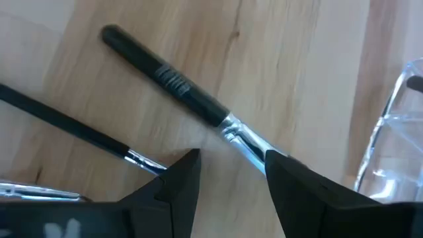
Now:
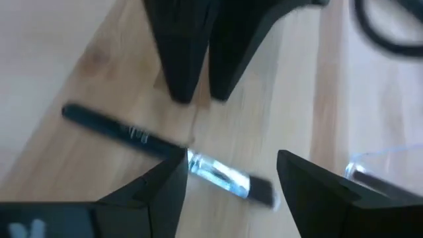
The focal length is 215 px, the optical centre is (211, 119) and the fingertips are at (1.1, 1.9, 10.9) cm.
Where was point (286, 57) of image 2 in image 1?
out of view
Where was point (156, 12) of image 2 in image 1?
out of view
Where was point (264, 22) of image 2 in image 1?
out of view
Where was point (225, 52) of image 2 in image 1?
out of view
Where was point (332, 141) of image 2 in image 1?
[385, 50]
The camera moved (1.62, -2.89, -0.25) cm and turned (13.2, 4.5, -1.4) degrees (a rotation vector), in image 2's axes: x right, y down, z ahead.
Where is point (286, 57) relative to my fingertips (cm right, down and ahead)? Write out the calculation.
Same point in image 1: out of view, so can't triangulate
Estimated depth ≈ 18.7 cm
Right of the camera = (x - centre x) * depth / focal length = (286 - 211) * 18.7 / 215 = 6.5 cm
Down from the camera = (y - centre y) * depth / focal length = (57 - 119) * 18.7 / 215 = -5.4 cm
From the fingertips = (right, down, depth) - fingertips = (6.5, -5.4, 18.7) - (1.1, 1.9, 10.9) = (5.4, -7.3, 7.8) cm
If I closed now, would that point be between the fingertips? no
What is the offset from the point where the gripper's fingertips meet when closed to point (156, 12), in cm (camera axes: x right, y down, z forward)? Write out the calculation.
Same point in image 1: out of view, so can't triangulate
Estimated depth ≈ 9.1 cm
Right of the camera = (x - centre x) * depth / focal length = (156 - 211) * 9.1 / 215 = -2.3 cm
Down from the camera = (y - centre y) * depth / focal length = (12 - 119) * 9.1 / 215 = -4.5 cm
From the fingertips = (right, down, depth) - fingertips = (-2.3, -4.5, 9.1) - (1.1, 1.9, 10.9) = (-3.4, -6.4, -1.8) cm
If I closed now, would that point be between the fingertips? no
